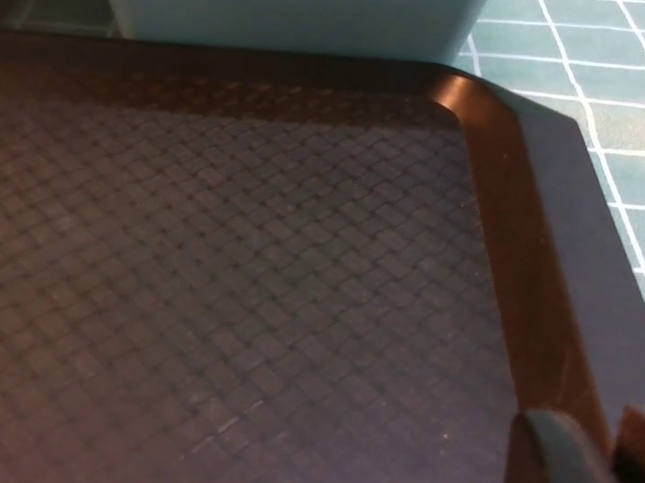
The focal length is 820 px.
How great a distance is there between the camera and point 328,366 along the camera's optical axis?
28.1cm

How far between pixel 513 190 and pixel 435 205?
3.5cm

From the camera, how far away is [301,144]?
0.38 m

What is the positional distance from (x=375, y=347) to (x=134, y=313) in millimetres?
88

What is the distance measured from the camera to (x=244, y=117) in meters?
0.39

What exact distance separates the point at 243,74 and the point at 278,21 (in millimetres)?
32

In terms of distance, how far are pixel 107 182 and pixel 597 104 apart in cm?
24.8

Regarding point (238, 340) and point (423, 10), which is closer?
point (238, 340)

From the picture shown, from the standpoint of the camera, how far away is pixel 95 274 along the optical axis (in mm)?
306

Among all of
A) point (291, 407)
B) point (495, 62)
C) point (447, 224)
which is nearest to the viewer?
point (291, 407)

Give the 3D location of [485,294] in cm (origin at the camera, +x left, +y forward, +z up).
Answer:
(-6.2, 31.4, -2.0)

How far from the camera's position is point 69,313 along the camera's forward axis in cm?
29.1

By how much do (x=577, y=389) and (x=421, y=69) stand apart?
0.21 metres

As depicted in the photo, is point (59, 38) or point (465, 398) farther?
point (59, 38)

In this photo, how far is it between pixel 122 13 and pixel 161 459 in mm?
244

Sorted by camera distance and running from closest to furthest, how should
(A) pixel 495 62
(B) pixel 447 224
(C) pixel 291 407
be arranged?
(C) pixel 291 407 → (B) pixel 447 224 → (A) pixel 495 62

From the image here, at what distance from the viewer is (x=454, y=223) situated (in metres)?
0.34

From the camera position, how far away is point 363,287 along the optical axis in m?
0.31

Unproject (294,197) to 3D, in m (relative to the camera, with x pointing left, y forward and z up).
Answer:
(0.012, 0.348, 0.019)

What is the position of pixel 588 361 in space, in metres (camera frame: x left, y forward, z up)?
(-0.082, 0.254, -0.037)

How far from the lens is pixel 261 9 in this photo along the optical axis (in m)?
0.40

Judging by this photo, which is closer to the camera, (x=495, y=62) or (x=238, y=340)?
(x=238, y=340)

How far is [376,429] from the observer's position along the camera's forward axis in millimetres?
264
